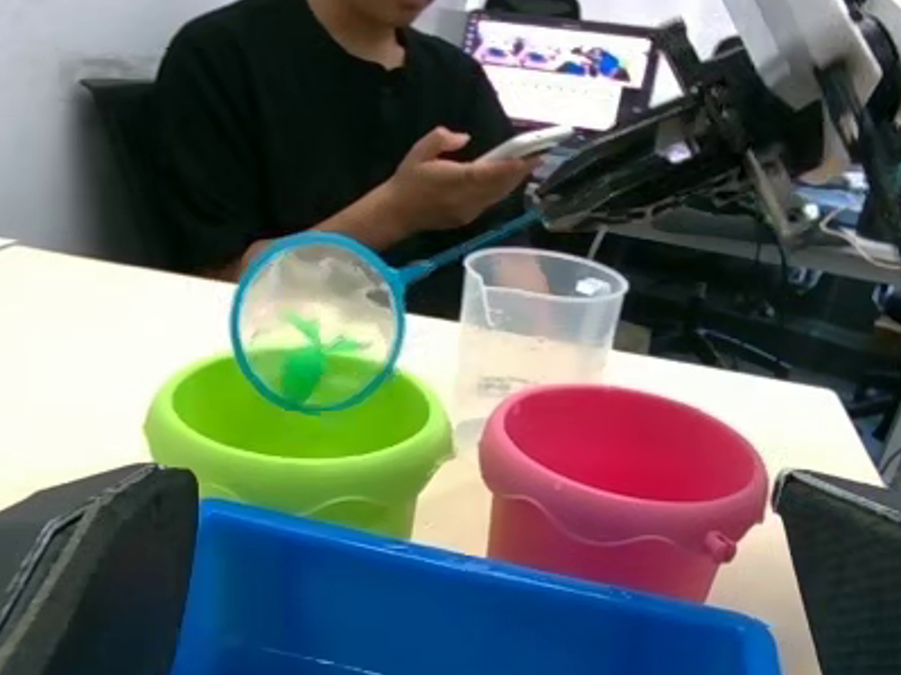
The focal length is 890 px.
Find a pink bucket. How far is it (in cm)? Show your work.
Pixel: (592, 497)
Edge pixels: (483, 458), (761, 516)
Size in the image = √((761 - 483)² + (516 - 458)²) = 284 px
Physical size ≈ 10.2 cm
Distance from the camera = focal length × physical size / size in the image = 890 × 10.2 / 284 = 32.0 cm
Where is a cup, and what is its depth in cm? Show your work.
Pixel: (538, 310)
Edge pixels: (461, 343), (607, 354)
Size in the image = √((607 - 461)² + (354 - 343)²) = 146 px
Physical size ≈ 7.6 cm
Distance from the camera = focal length × physical size / size in the image = 890 × 7.6 / 146 = 46.3 cm
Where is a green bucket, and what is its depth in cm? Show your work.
Pixel: (353, 468)
Edge pixels: (154, 404), (441, 464)
Size in the image = √((441 - 154)² + (464 - 404)²) = 293 px
Physical size ≈ 10.6 cm
Distance from the camera = focal length × physical size / size in the image = 890 × 10.6 / 293 = 32.2 cm
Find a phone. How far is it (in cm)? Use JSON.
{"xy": [534, 143], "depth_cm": 84.3}
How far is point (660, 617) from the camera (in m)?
0.267
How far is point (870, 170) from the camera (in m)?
0.306
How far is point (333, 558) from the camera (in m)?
0.285
